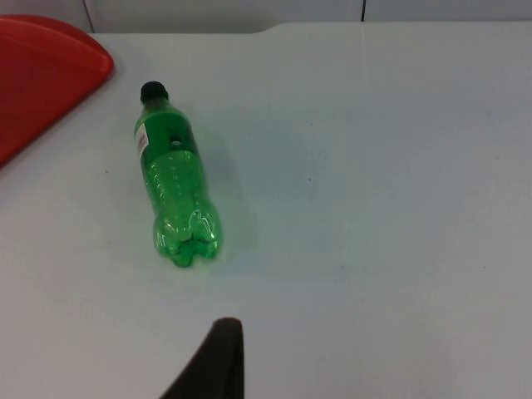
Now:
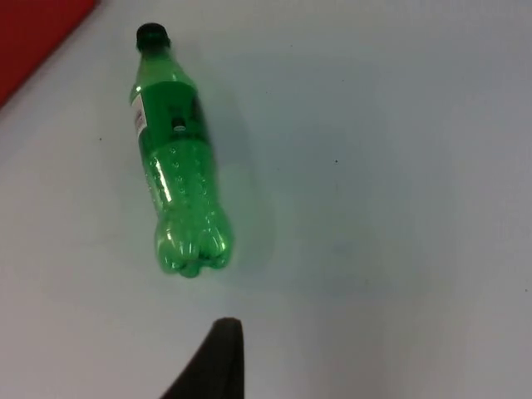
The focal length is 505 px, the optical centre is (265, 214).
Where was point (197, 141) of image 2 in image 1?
[191, 152]
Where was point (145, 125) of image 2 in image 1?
[147, 144]
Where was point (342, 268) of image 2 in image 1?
[320, 256]
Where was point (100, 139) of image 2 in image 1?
[106, 172]
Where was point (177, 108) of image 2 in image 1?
[174, 130]
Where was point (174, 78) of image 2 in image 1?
[172, 112]
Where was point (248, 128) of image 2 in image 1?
[234, 159]
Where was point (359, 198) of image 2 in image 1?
[332, 204]
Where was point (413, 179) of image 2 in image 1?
[377, 189]
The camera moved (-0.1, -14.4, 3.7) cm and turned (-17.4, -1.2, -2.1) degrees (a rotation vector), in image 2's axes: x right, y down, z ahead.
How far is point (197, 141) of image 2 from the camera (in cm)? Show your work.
Same point in image 1: (191, 152)
Lens distortion: small
With the camera's turn undone = (191, 152) rotated by (17.4, 1.2, 2.1) degrees = (201, -17)
Shift in y = -17 - 141 = -158 px
Pixels from centre = -17 - 214 = -231 px
Depth = (focal length × move down - pixels from centre × move ahead) / shift = (505 × (-14.4) - (-231) × 3.7) / (-158) = (-7272 - (-854.7)) / (-158) = -6417.3 / (-158) = 40.6 cm
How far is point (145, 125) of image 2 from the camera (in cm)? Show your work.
Same point in image 1: (147, 144)
Lens distortion: small
With the camera's turn undone = (147, 144) rotated by (17.4, 1.2, 2.1) degrees = (153, -29)
Shift in y = -29 - 125 = -154 px
Pixels from centre = -29 - 214 = -243 px
Depth = (focal length × move down - pixels from centre × move ahead) / shift = (505 × (-14.4) - (-243) × 3.7) / (-154) = (-7272 - (-899.1)) / (-154) = -6372.9 / (-154) = 41.4 cm
